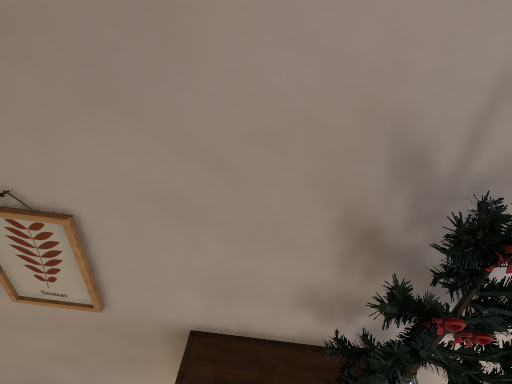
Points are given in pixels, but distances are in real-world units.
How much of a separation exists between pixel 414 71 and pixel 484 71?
0.10 m

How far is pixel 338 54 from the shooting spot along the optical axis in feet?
1.22

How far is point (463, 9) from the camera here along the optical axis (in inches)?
13.20

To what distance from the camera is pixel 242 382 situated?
672mm

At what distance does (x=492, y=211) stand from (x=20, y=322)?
47.44 inches

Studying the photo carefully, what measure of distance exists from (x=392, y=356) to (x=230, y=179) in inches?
15.65

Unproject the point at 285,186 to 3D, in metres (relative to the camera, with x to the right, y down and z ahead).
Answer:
(0.056, -0.010, 0.492)

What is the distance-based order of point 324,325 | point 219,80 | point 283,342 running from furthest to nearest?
point 283,342, point 324,325, point 219,80

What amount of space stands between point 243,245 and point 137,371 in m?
0.76

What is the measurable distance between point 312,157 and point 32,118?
498 millimetres

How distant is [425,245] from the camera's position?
54.5 centimetres

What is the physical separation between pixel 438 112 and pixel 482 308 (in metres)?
0.34

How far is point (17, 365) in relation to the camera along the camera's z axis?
985 mm

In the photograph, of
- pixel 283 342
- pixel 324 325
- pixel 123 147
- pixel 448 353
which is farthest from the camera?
pixel 283 342

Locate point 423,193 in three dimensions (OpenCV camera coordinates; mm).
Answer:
(311, 3, 480)

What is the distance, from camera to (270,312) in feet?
2.31

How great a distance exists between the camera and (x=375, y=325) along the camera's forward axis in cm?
70.2

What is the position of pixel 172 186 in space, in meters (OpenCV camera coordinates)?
(-0.165, -0.011, 0.510)

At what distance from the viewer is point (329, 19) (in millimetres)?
350

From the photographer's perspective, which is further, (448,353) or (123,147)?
(448,353)

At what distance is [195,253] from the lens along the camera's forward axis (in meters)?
0.60

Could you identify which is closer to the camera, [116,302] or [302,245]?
[302,245]

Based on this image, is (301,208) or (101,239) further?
(101,239)
